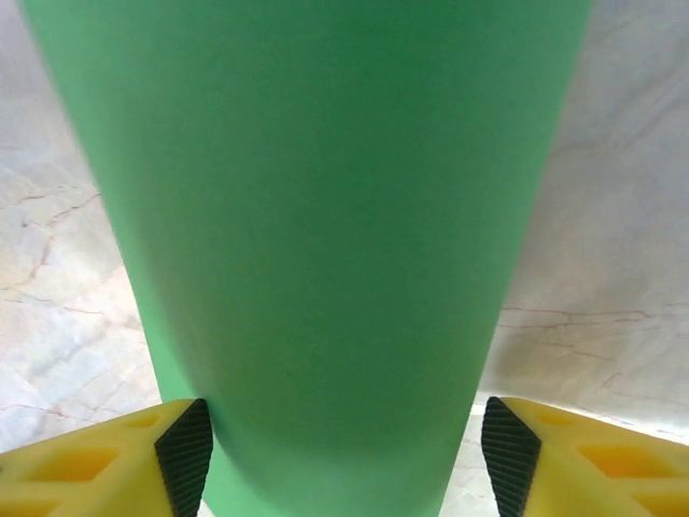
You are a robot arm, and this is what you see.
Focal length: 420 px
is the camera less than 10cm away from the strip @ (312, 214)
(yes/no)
yes

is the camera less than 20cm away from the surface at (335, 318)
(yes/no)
yes

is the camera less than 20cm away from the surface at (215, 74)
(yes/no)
yes

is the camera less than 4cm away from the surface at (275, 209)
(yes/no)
no

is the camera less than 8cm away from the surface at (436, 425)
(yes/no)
no

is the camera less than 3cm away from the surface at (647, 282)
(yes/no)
no

